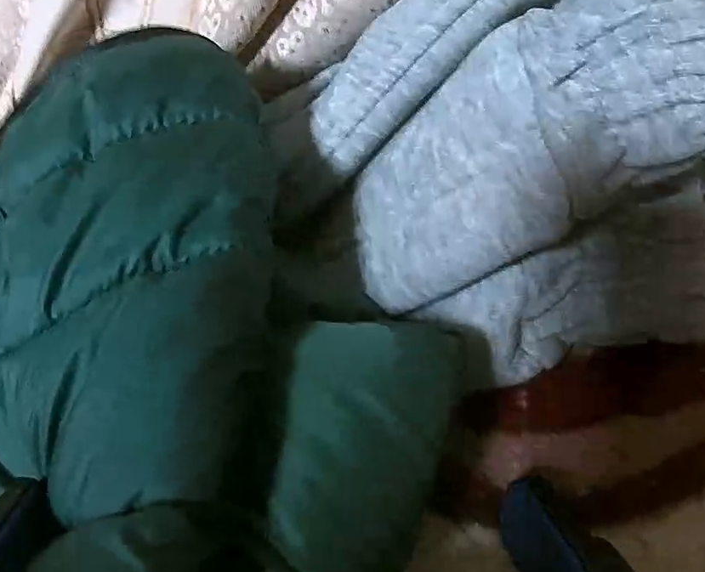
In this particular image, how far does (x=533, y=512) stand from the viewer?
0.097 metres

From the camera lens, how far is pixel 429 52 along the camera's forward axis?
137mm

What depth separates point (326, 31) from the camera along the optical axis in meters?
0.191

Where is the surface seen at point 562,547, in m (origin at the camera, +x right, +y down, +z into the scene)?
(0.041, 0.047, 0.084)

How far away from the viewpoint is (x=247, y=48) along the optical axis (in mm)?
205

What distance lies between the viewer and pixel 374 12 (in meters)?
0.182

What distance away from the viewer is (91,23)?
21.8cm

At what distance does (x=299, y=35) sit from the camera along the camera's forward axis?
19.5 centimetres

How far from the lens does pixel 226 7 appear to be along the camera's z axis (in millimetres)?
190

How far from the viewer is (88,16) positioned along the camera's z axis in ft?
0.702
